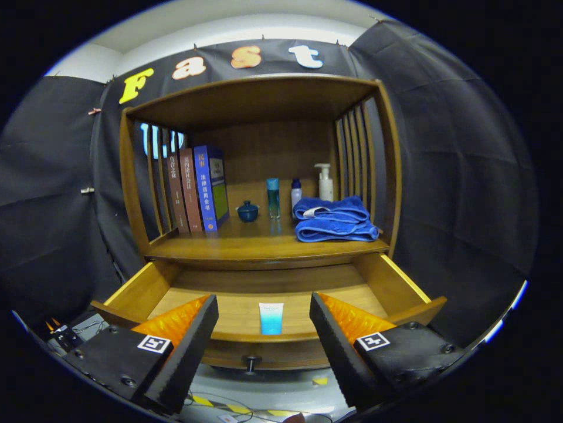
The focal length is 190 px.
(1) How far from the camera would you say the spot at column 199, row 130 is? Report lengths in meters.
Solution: 0.583
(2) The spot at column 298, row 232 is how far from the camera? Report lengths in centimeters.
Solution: 40.0
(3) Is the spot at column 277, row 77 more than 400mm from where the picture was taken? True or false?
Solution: false
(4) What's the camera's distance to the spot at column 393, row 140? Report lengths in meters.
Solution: 0.291
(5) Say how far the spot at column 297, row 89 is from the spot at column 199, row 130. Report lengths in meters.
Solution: 0.411
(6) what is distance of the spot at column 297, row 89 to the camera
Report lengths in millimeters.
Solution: 330
